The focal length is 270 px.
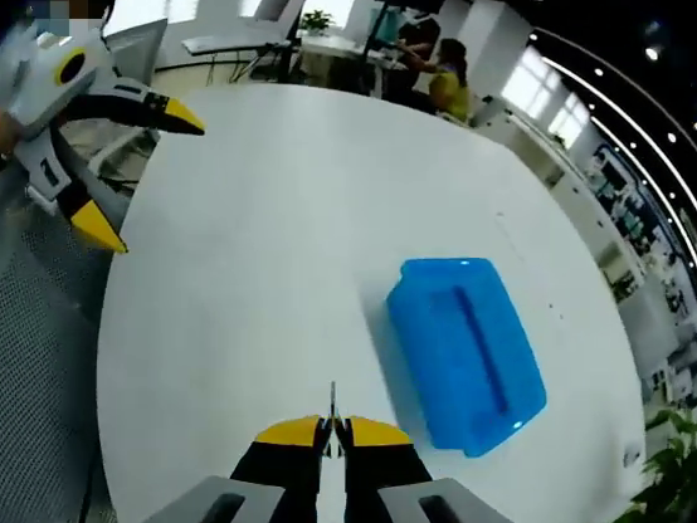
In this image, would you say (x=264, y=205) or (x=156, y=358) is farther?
(x=264, y=205)

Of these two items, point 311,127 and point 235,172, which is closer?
point 235,172

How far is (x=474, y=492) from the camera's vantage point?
6.16 inches

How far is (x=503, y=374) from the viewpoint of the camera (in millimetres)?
224

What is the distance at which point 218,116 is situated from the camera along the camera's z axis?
0.391m

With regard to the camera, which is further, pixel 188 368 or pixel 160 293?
pixel 160 293

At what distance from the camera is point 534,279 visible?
37.4cm

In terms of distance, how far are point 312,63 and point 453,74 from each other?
155.6 centimetres

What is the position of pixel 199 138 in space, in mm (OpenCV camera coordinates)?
(-225, -197, 334)

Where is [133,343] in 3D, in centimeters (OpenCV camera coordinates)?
(-17.2, 6.2, 15.5)

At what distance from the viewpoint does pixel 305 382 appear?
18.6 cm

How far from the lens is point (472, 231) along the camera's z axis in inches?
14.96

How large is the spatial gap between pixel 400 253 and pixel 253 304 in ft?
0.560

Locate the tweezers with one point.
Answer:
[332, 400]

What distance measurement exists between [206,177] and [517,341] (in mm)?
395

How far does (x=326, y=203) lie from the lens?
12.33 inches

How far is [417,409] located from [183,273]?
0.784 feet

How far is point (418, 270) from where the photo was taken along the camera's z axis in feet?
0.754
